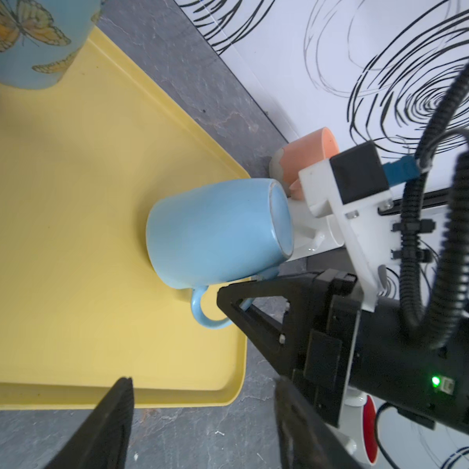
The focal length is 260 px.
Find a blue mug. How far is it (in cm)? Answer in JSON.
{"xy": [221, 228], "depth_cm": 18.4}
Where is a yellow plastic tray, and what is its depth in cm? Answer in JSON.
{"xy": [2, 301], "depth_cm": 15.8}
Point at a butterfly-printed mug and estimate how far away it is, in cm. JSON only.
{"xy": [38, 30], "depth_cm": 14.4}
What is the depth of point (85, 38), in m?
0.170
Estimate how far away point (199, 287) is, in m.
0.221
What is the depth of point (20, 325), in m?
0.162
